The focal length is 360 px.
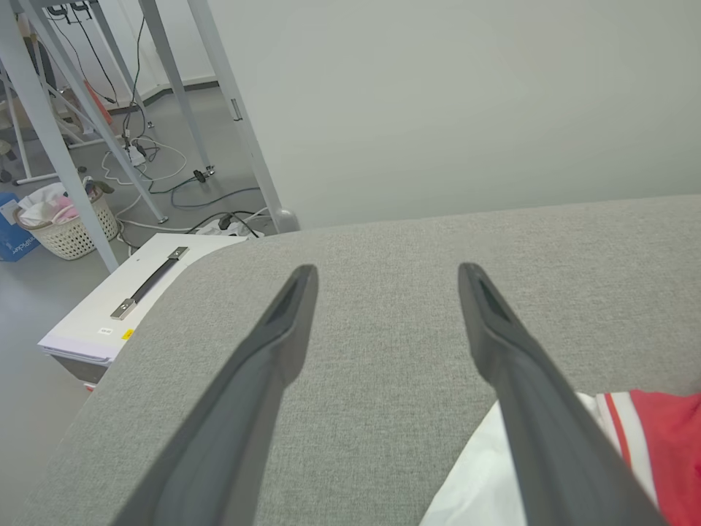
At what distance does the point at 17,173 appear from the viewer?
1.896m

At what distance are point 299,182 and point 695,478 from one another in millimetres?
615

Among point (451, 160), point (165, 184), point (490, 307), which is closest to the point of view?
point (490, 307)

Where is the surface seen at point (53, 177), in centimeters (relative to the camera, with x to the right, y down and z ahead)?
(-149.5, -43.3, 182.2)

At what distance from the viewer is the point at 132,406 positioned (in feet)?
0.953

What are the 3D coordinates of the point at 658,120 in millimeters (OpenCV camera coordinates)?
(447, -208, 471)

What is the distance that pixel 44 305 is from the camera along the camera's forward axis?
1065 mm

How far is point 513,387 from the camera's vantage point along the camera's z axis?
0.069m

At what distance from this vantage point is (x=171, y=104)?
8.221 feet

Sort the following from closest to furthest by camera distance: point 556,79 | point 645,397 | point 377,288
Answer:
point 645,397 < point 377,288 < point 556,79

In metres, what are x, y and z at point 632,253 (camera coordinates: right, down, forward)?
(0.246, -0.008, 0.291)

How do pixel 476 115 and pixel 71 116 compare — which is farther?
pixel 71 116

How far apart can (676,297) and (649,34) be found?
14.98 inches

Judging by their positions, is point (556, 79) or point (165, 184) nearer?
point (556, 79)

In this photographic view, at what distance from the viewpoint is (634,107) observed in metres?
0.467

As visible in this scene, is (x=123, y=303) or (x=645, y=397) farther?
(x=123, y=303)

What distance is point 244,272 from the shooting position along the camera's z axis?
39.0 cm

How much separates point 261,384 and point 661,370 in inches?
10.27

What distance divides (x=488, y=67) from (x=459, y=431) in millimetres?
468

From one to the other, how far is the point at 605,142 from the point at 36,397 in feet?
4.049

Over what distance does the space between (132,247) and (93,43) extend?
1.573 metres

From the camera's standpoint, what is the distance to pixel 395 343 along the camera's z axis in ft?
0.886

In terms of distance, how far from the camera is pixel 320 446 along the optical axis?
0.227 meters
